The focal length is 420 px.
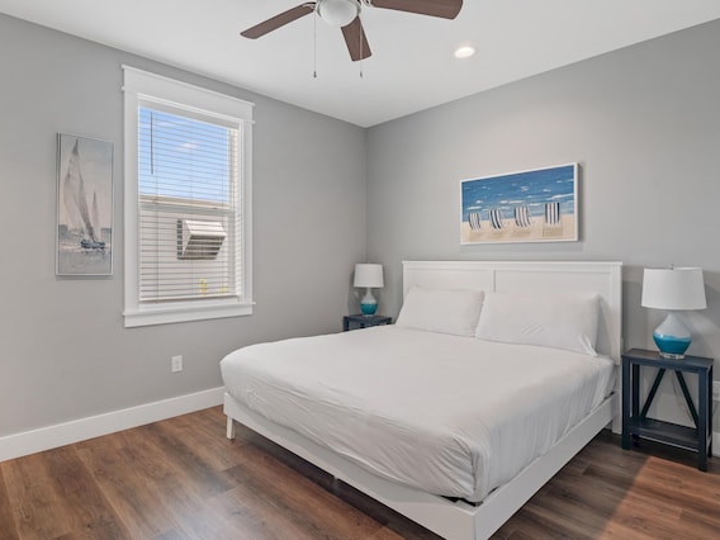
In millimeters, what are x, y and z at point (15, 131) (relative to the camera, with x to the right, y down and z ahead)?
(-2172, -876, 2597)

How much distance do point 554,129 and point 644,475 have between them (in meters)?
2.50

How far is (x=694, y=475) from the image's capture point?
8.12ft

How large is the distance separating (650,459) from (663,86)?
2.46m

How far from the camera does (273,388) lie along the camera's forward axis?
2.38 meters

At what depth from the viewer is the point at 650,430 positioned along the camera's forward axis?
275cm

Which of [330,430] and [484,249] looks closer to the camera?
[330,430]

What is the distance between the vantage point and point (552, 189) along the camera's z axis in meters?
3.43

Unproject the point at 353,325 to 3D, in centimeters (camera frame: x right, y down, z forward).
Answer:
(-8, 59, 453)

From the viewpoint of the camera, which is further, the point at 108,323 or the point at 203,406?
the point at 203,406

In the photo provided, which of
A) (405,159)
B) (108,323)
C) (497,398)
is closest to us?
(497,398)

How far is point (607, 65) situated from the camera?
3145 mm

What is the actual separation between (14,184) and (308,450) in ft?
8.04

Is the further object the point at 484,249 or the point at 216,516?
the point at 484,249

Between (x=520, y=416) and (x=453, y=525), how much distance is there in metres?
0.54

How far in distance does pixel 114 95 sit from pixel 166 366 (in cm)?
207

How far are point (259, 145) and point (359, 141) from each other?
1.38m

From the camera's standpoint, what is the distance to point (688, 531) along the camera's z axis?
77.2 inches

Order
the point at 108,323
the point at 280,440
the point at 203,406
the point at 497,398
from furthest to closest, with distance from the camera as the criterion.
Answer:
1. the point at 203,406
2. the point at 108,323
3. the point at 280,440
4. the point at 497,398

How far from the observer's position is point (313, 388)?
216cm

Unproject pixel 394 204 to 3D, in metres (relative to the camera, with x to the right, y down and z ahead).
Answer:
(0.38, -0.71, 4.60)

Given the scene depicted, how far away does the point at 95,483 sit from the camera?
231 centimetres

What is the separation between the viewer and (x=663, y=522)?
2.02 metres
